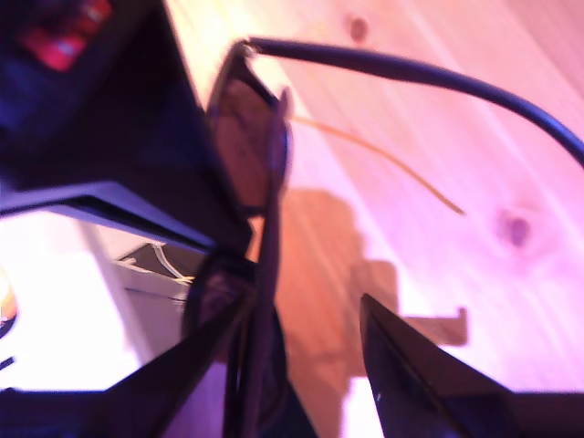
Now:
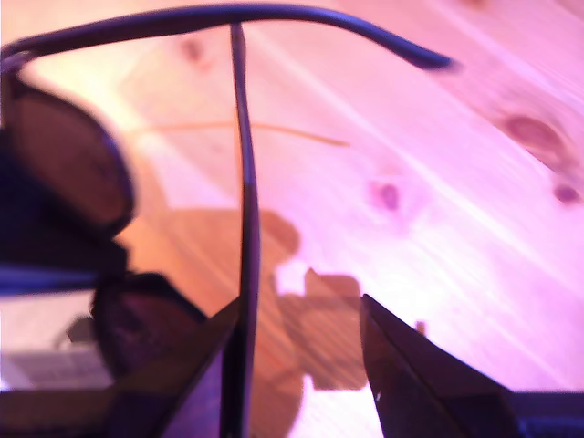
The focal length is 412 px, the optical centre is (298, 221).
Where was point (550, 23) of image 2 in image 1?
out of view
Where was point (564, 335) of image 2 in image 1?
out of view
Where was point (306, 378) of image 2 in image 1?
hidden
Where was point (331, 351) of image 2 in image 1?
hidden
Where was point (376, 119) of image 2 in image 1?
[528, 149]
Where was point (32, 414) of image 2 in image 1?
on the gripper
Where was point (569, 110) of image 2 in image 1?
out of view
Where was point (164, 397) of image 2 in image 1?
on the gripper
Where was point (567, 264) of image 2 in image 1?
out of view
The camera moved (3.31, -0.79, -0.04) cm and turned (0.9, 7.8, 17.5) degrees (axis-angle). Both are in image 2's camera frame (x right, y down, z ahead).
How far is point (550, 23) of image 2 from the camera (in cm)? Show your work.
Match in image 1: out of view, so can't triangulate
Depth by eye ~ 26.4 cm
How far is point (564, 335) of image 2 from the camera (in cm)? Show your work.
Match in image 1: out of view, so can't triangulate
Depth by eye ~ 22.9 cm
